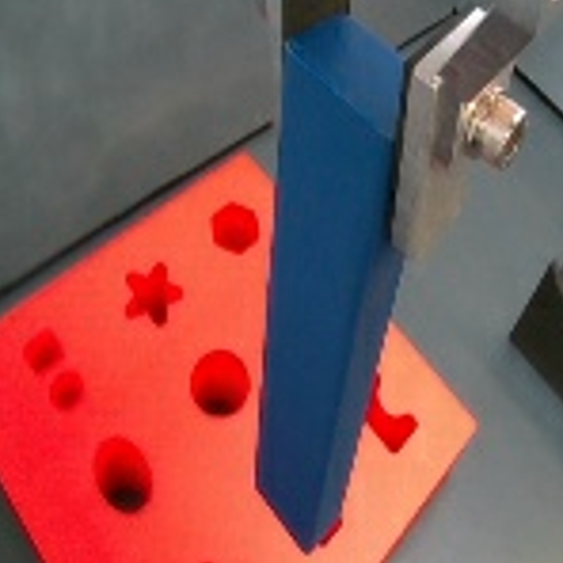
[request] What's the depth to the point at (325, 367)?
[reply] 0.170 meters, roughly.
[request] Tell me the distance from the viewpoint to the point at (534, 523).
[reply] Depth: 0.398 meters.
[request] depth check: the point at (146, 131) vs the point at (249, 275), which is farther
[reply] The more distant is the point at (146, 131).
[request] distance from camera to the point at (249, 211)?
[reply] About 0.433 meters from the camera.
